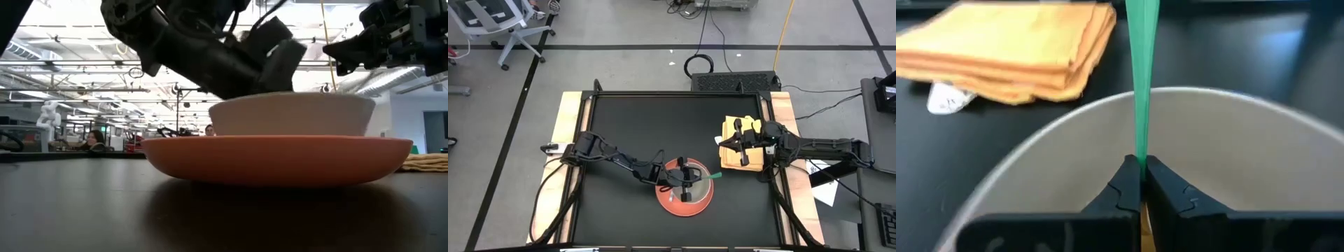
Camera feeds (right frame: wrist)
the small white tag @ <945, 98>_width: 3.9 cm
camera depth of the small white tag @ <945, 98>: 22.6 cm
